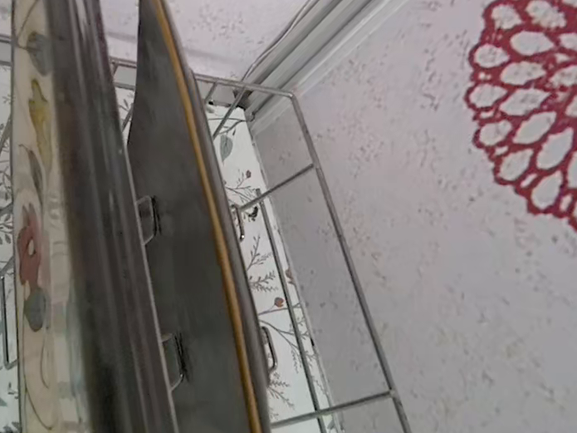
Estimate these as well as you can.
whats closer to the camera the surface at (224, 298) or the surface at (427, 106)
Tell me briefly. The surface at (224, 298) sits closer.
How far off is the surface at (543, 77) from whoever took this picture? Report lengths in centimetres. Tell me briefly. Around 43.8 cm.
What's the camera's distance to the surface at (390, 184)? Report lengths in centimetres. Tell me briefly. 52.3 cm or so.
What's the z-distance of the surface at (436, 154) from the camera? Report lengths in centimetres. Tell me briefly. 49.2 cm from the camera.
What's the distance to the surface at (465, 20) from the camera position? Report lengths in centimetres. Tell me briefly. I'd estimate 47.8 cm.
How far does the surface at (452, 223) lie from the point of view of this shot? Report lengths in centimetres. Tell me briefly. Around 48.1 cm.
